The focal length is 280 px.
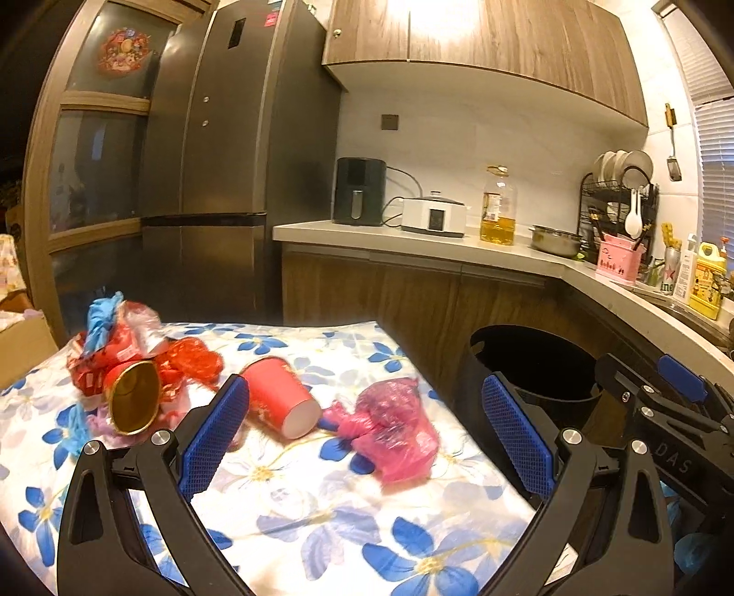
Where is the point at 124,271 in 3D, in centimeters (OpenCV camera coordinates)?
(-114.9, -13.7, 98.6)

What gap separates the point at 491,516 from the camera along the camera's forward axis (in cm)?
18.5

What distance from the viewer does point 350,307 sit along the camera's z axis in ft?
3.185

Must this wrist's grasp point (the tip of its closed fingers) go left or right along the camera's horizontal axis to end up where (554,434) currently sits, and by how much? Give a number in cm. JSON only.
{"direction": "right", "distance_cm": 5.7}

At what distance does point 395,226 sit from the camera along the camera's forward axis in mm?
1234

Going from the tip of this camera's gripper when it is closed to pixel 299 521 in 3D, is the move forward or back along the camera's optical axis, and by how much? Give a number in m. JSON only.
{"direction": "forward", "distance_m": 0.048}

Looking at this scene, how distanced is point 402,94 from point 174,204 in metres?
1.202

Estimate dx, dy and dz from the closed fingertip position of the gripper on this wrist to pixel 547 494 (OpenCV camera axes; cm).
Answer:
(4.9, 1.8, -8.0)

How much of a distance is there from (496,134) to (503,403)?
1.488m

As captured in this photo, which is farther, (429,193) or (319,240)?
(429,193)

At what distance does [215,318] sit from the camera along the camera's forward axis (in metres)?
0.975

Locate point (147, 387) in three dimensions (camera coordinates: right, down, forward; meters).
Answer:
(-0.229, 0.092, 0.222)

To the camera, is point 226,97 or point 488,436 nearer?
point 488,436

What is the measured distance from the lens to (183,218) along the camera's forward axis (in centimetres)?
88.6

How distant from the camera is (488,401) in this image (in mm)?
99

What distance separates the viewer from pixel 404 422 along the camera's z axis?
24.4 cm

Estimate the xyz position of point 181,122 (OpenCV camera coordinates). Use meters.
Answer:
(-0.711, -0.688, 0.765)

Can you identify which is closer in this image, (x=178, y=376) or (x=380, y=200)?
(x=178, y=376)

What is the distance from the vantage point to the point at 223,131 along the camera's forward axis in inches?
29.30

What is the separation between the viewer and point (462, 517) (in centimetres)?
18.6

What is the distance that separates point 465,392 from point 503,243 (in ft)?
3.022

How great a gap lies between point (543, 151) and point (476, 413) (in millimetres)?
1411

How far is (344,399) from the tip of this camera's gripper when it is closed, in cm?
24.2

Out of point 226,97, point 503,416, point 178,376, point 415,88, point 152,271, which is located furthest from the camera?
point 415,88

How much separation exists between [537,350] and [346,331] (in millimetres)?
386

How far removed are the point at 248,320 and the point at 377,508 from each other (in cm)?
86.2

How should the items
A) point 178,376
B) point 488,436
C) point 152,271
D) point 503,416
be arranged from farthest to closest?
point 152,271 > point 488,436 > point 178,376 > point 503,416
